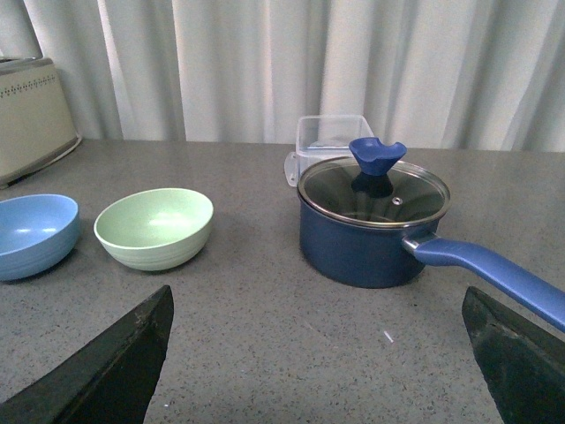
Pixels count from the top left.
Looking through the camera, the green bowl @ (x=154, y=228) is about 0.460 meters away.
In terms of distance to the camera, between the long handle @ (x=495, y=275) and the blue bowl @ (x=33, y=233) the larger belongs to the blue bowl.
Relative to the camera, the surface at (x=441, y=123) sits at a depth of 0.722 meters.
Between the surface at (x=46, y=163) and the surface at (x=380, y=405), the one more in the foreground is the surface at (x=380, y=405).
The nearer to the camera, of the surface at (x=343, y=301) and the surface at (x=50, y=169), is the surface at (x=343, y=301).
